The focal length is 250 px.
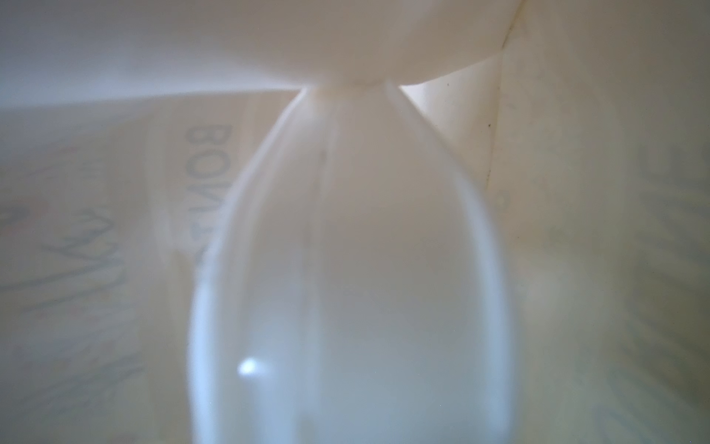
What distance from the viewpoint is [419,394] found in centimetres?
9.4

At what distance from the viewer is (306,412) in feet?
0.227
